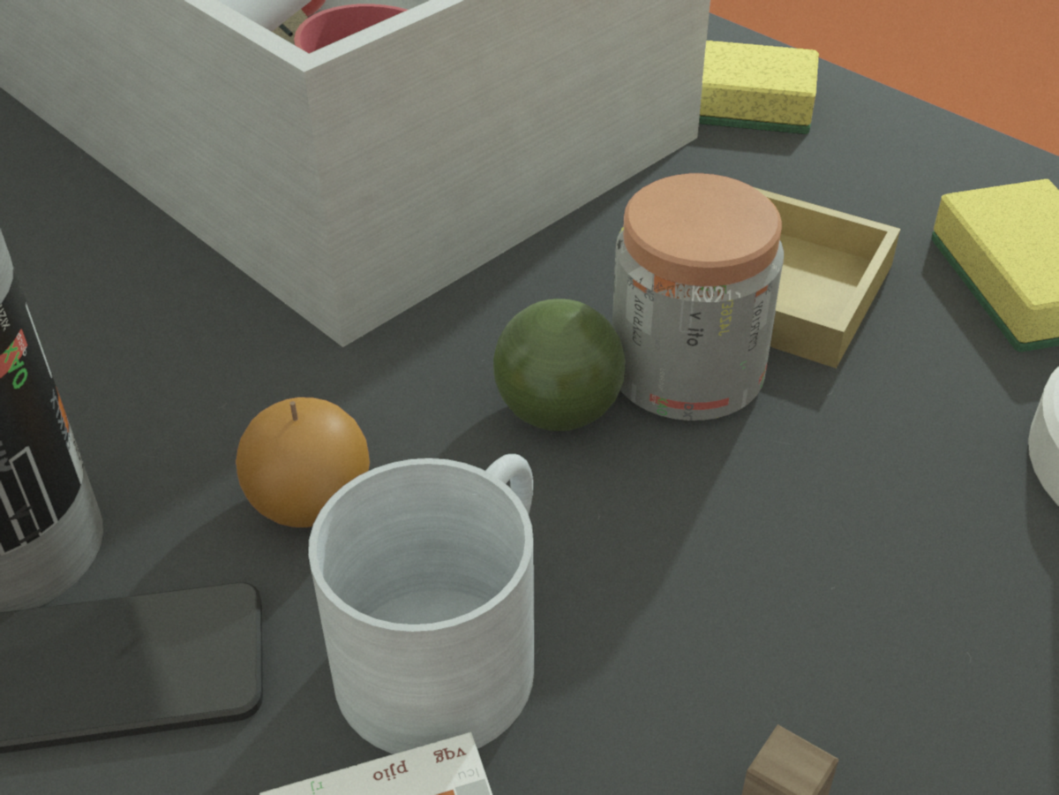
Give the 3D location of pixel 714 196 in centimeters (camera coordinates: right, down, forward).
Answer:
(9.1, -9.9, 64.4)

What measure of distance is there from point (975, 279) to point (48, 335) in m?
0.525

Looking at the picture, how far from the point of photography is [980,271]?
2.424 ft

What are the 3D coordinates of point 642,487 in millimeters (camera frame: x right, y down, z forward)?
(56, 44, 646)

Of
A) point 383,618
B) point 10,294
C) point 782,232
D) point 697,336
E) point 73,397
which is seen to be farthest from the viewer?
point 782,232

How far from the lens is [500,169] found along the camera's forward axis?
0.743m

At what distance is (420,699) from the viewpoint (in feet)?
1.665

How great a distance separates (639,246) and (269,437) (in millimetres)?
194

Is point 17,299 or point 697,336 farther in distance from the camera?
point 697,336

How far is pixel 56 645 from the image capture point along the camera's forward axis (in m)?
0.570

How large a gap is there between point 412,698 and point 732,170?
0.464 metres

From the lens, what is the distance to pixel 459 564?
58.1 centimetres

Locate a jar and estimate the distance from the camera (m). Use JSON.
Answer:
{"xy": [696, 294], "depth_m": 0.617}

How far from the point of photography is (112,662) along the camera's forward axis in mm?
564

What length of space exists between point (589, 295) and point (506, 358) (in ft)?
0.421

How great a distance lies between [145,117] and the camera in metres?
0.767

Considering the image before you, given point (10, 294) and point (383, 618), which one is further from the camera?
point (383, 618)

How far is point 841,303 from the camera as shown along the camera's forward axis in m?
0.743
